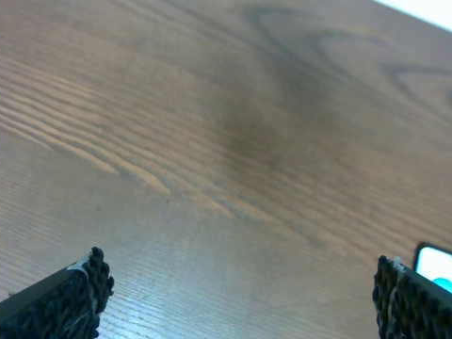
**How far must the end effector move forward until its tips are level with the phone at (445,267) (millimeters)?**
189

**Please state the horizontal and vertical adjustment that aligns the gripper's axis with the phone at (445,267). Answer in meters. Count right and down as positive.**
(0.228, 0.178)

